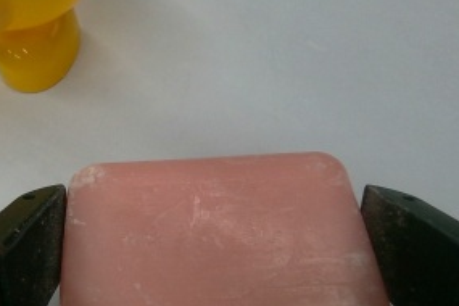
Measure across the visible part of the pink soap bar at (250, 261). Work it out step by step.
Real size ≈ 6.9 cm
Endpoints: (62, 271), (373, 255)
Size in pixels = √((373 − 62)² + (271 − 255)²) = 311 px
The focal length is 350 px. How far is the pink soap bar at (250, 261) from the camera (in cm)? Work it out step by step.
Depth = focal length × real size ÷ size in pixels = 350 × 6.9 ÷ 311 = 7.8 cm
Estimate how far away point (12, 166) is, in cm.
12.6
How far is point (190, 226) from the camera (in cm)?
7.8
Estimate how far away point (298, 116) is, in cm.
13.7
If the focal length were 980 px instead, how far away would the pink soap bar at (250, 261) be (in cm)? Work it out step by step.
Depth = focal length × real size ÷ size in pixels = 980 × 6.9 ÷ 311 = 21.7 cm
